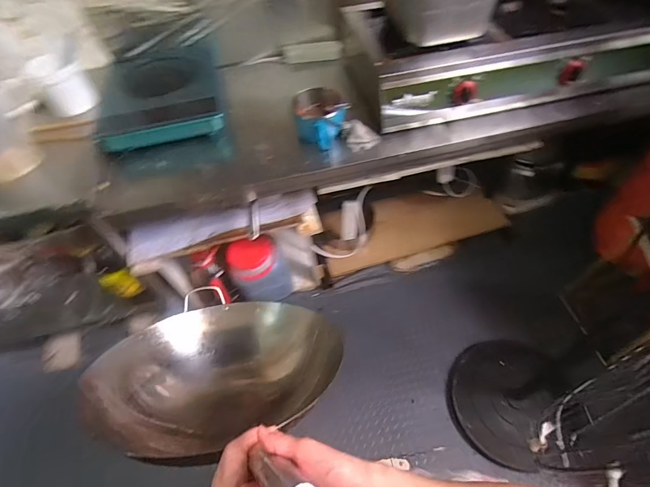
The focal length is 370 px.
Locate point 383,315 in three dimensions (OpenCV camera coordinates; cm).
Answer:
(24.8, 29.9, 151.7)

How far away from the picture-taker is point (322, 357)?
65.7 cm

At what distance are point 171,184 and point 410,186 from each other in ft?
3.194

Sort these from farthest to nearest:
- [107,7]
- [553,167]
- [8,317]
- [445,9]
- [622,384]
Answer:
[553,167], [8,317], [107,7], [445,9], [622,384]

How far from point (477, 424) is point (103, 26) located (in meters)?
1.627

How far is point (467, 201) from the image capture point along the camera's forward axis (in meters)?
1.545

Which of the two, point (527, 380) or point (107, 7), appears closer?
point (107, 7)

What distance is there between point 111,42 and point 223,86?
331 millimetres

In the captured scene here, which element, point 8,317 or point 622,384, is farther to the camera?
point 8,317

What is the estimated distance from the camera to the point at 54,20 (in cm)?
99.8

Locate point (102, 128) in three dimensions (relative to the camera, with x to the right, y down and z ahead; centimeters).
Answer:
(-56.2, -29.2, 98.4)

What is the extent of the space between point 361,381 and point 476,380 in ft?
1.284

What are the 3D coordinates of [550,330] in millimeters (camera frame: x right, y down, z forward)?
(867, 334, 1368)

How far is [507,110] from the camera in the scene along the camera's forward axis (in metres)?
1.013

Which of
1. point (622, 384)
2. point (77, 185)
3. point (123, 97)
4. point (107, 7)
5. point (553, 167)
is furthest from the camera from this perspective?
point (553, 167)

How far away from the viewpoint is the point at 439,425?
121.5 cm

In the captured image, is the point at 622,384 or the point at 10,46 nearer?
the point at 622,384

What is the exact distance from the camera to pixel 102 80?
1.128 meters

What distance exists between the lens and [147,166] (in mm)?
1039

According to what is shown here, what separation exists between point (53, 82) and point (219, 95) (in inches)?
17.98

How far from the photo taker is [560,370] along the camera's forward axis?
3.968 ft

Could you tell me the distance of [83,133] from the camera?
3.179 ft

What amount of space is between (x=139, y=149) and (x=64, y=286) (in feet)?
2.540
